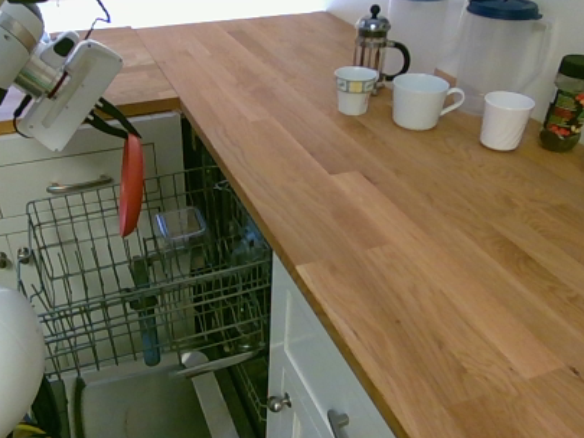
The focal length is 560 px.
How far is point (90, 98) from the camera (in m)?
0.95
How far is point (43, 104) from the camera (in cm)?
92.9
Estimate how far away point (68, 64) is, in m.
0.91
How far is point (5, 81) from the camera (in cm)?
78.9
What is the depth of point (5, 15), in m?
0.77
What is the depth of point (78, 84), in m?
0.94
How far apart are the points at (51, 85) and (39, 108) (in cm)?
4.6
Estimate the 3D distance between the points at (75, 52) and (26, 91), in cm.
10.1
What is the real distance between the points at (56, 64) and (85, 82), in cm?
5.9
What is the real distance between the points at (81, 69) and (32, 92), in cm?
8.8
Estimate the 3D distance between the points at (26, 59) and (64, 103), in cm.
13.1
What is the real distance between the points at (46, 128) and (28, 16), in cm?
20.9
